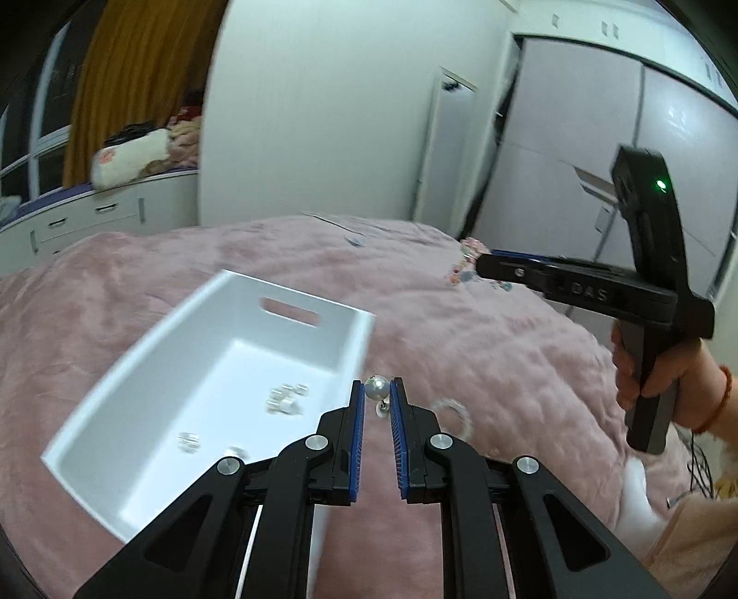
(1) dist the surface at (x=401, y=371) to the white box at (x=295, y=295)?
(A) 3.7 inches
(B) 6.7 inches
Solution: B
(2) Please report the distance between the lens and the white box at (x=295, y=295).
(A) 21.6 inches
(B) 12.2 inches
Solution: B
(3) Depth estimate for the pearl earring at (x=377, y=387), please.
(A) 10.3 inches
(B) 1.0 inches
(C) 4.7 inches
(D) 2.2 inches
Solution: C
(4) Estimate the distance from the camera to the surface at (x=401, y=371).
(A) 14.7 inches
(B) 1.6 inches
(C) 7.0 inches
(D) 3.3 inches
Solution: A
